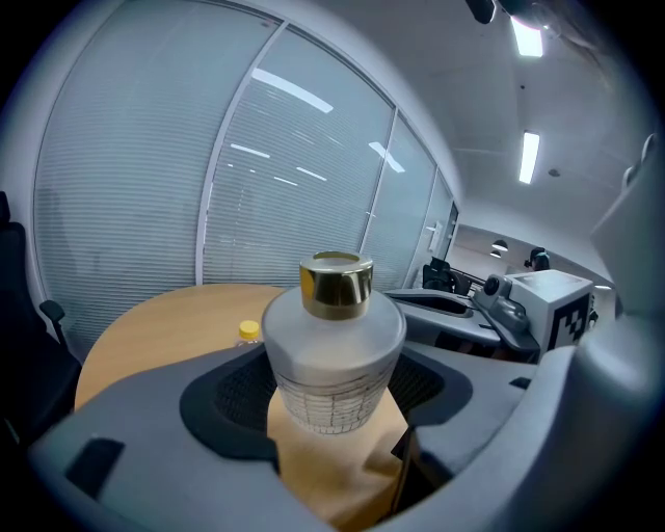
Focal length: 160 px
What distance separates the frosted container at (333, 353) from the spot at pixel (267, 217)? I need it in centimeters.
82.6cm
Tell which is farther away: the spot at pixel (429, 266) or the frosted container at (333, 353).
the spot at pixel (429, 266)
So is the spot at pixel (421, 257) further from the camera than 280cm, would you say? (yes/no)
no
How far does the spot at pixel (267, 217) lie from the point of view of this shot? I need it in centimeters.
75.3cm
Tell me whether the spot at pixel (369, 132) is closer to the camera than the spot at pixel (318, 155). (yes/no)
no
